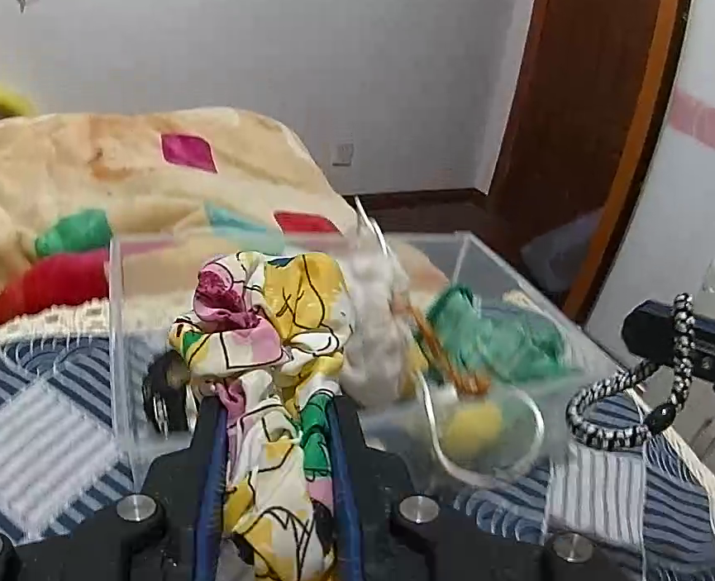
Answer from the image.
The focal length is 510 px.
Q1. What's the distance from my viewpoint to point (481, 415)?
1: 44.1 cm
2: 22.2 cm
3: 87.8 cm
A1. 2

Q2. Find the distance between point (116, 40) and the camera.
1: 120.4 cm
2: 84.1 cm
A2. 1

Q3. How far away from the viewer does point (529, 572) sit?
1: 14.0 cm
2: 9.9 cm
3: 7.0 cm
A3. 3

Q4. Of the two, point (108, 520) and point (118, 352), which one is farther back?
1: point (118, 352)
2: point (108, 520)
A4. 1

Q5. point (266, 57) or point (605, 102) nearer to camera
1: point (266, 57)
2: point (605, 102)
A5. 1

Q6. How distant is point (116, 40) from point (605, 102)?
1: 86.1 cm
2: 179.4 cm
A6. 2

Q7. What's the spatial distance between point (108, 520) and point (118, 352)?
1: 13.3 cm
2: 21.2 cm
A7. 1

